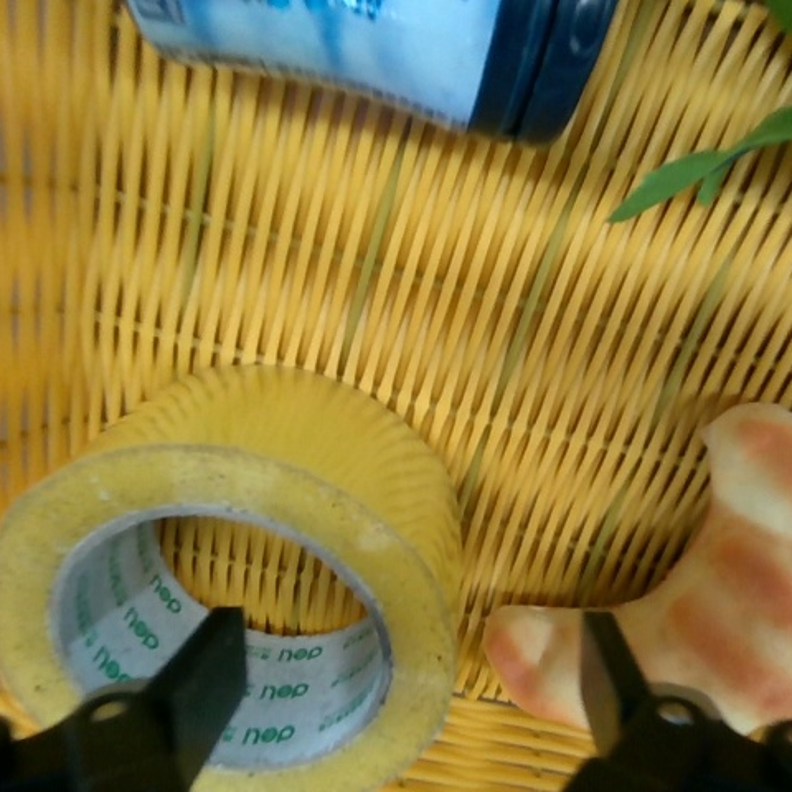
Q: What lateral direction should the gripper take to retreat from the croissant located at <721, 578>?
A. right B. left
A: B
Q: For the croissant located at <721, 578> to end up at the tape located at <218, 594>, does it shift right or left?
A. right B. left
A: B
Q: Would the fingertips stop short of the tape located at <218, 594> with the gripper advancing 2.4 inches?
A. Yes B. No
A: B
